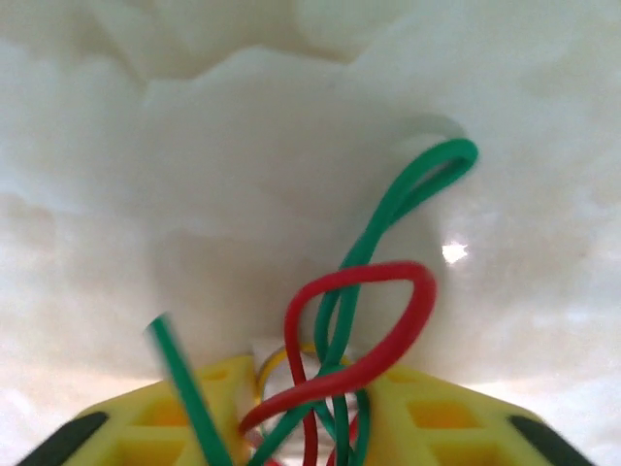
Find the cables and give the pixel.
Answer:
(359,330)

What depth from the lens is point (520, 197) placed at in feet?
0.233

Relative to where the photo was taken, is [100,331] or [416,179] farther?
[100,331]

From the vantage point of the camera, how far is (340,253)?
7.8cm

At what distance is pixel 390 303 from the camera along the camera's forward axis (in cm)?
8.3

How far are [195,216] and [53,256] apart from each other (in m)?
0.033

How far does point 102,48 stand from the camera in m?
0.061

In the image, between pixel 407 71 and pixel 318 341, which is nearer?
pixel 407 71

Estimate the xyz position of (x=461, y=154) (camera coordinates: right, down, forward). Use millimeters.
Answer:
(28, -14, 67)

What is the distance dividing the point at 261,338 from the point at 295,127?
0.049m

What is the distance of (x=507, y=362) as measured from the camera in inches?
3.54

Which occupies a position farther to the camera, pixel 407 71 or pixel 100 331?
pixel 100 331

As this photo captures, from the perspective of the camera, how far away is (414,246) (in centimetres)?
7.6

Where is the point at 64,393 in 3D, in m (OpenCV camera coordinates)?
(-0.063, 0.041, 0.099)

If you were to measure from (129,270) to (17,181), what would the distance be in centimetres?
2.7

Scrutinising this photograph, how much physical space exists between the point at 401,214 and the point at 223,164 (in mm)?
34

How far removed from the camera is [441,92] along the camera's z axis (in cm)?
6.3

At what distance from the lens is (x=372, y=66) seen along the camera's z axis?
62 mm
